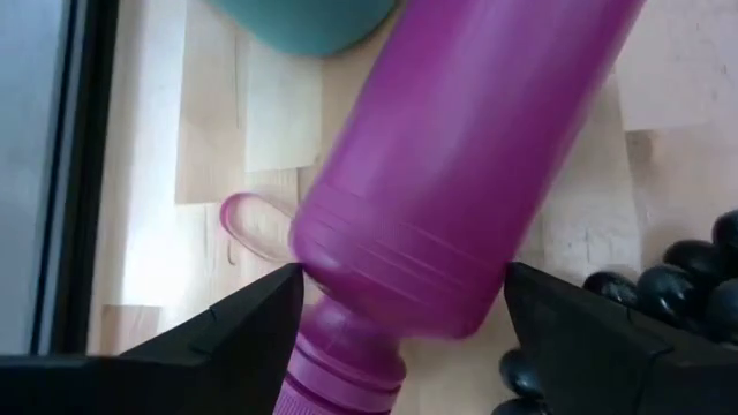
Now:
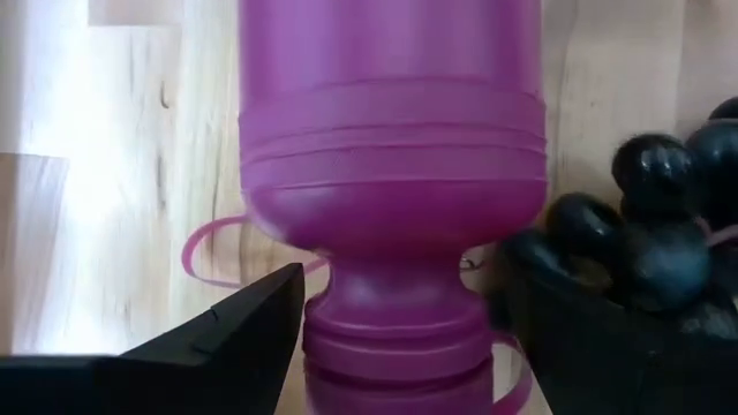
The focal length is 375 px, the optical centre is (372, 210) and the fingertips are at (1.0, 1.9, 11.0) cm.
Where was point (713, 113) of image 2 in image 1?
[664, 257]
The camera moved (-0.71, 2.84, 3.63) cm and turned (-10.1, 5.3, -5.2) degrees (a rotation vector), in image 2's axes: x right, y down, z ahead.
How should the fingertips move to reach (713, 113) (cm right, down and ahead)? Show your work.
In image 1: (664, 257)
Lens distortion: small
Corrected for the turn = (664, 257) rotated by (10.1, -5.3, 5.2) degrees = (607, 213)
Shift in x = 607 - 713 = -106 px
Pixels from centre = 607 - 372 = 235 px
Depth = (focal length * move right - pixels from centre * move ahead) / shift = (375 * (-0.71) - 235 * 3.63) / (-106) = (-266.25 - 853.05) / (-106) = -1119.3 / (-106) = 10.6 cm
Right of the camera ≈ 9.8 cm
Down from the camera ≈ -2.8 cm
Offset = (right, down, depth) - fingertips = (9.8, -2.8, 10.6) - (1.0, 1.9, 11.0) = (8.8, -4.7, -0.4) cm
Between the fingers? no
